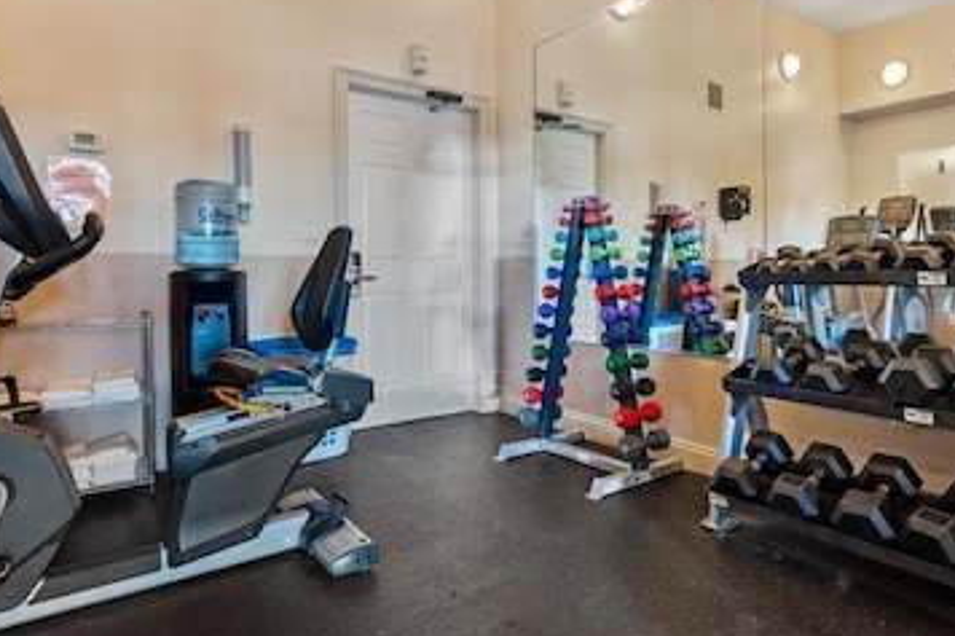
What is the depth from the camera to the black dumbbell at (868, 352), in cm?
214.3
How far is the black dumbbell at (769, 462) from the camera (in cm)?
232.0
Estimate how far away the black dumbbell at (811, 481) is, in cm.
215.8
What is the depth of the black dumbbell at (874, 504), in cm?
199.4
